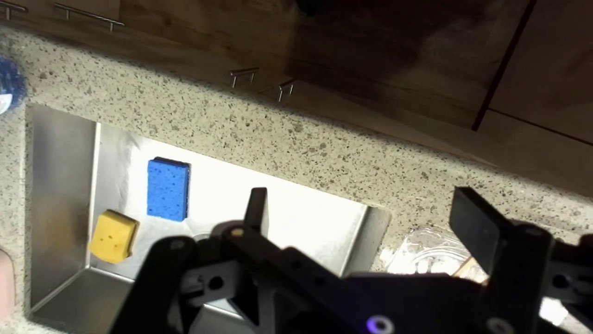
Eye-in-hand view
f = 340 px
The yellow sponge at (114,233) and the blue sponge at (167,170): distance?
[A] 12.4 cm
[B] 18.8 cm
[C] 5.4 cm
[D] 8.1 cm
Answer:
B
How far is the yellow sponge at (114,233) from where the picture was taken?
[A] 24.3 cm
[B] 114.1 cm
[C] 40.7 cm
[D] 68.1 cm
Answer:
D
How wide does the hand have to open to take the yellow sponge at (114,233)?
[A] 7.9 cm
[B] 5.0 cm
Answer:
A
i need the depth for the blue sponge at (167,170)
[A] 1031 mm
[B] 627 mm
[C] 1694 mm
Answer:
B
